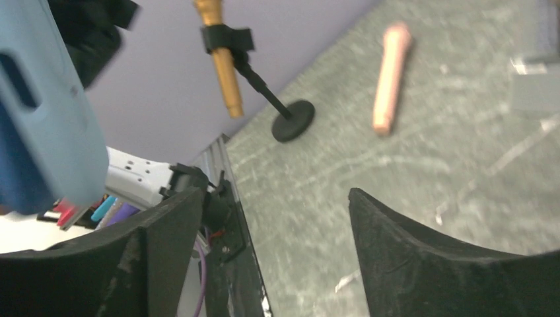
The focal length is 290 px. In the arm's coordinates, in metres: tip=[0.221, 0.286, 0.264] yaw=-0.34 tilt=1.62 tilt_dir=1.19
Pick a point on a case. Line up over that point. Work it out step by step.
Case: at (47, 119)
Where the gripper would land: (424, 311)
Gap right in the picture ≈ -0.029 m
Gap up in the picture ≈ -0.011 m (measured parallel to the ground, though from here the point appears above the landing spot)
Picture right, in the arm's axes = (cos(yaw), sin(yaw)) = (cos(-0.34), sin(-0.34)) = (0.943, -0.333)
Picture up, in the arm's axes = (-sin(yaw), cos(yaw)) = (0.333, 0.943)
Move = gap right × picture right + gap up × picture up = -0.029 × (0.943, -0.333) + (-0.011) × (0.333, 0.943) = (-0.031, -0.001) m
New position = tip + move = (0.221, 0.286) + (-0.031, -0.001) = (0.190, 0.285) m
Distance to move = √((-0.031)² + (-0.001)²) = 0.031 m
Lined up before the move (within 0.02 m)? 0.031 ≥ 0.02, so no
